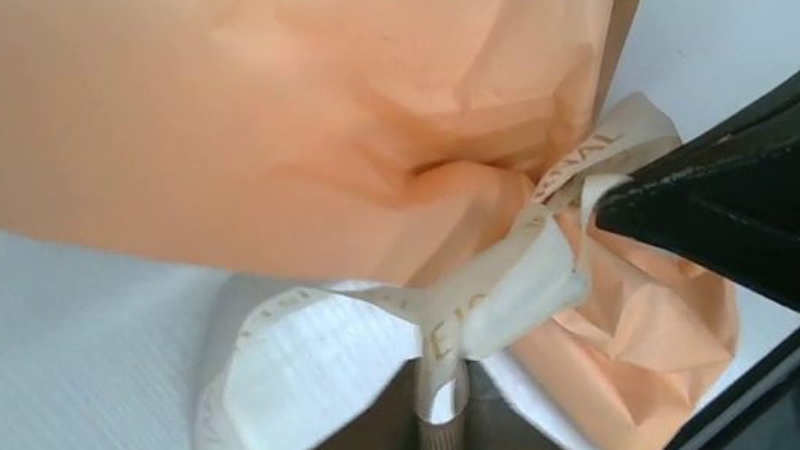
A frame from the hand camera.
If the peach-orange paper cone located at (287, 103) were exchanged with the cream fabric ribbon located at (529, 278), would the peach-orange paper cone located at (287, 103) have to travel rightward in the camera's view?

Yes.

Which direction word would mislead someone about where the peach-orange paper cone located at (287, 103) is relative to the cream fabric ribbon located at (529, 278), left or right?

Right.

